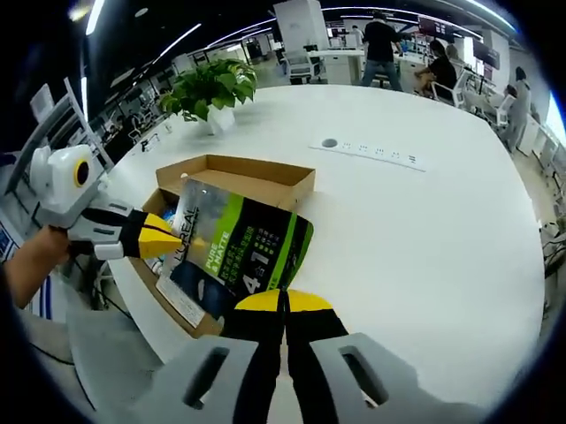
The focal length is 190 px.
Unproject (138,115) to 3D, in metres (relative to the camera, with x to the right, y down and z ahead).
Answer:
(-4.610, -2.978, 4.009)

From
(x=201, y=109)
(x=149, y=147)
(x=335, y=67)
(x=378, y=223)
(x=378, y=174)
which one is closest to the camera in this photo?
(x=378, y=223)

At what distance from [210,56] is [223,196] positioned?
23.071ft

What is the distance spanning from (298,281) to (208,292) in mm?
139

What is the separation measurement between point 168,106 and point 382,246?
758 millimetres

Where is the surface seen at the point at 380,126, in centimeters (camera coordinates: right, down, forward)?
(28.3, -24.0, 45.3)

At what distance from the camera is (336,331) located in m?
0.064

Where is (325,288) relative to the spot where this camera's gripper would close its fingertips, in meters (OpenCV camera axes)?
(0.046, 0.054, 0.108)

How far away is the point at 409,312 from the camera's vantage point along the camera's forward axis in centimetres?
17.9

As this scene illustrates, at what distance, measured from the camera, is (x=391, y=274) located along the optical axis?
221 mm

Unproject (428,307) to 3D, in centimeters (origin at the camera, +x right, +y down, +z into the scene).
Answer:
(20.0, 13.7, 17.1)

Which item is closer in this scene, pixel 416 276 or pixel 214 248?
pixel 214 248

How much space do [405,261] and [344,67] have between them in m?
3.055

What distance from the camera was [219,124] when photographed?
63.3 centimetres

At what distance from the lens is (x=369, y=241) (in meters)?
0.262

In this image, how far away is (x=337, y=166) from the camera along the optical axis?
0.381 m

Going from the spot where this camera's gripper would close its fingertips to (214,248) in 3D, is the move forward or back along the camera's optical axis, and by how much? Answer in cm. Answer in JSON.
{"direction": "forward", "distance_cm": 2.7}

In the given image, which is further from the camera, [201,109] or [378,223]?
[201,109]

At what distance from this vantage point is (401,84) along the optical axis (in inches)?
70.92

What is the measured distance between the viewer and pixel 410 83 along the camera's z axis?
169.4 cm

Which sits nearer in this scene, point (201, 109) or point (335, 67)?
point (201, 109)

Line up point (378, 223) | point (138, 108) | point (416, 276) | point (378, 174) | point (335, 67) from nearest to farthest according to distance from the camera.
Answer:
point (416, 276) < point (378, 223) < point (378, 174) < point (335, 67) < point (138, 108)

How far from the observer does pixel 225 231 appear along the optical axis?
0.502 feet

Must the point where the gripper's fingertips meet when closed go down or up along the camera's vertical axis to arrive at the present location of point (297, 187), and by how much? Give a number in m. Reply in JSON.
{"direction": "up", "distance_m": 0.084}

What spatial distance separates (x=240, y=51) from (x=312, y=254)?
658.7cm

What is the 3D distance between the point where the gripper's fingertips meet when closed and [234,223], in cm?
7.1

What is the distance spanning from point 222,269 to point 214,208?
5.6cm
